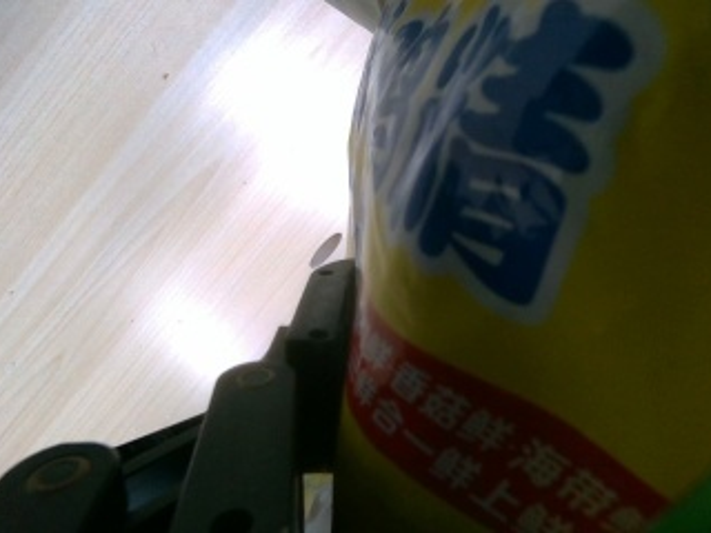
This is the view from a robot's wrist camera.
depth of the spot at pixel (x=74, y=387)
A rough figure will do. 337 millimetres
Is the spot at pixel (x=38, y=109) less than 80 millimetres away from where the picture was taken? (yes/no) no
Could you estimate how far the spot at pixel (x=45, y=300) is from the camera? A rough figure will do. 260 millimetres
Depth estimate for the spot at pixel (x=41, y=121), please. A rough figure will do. 185 millimetres
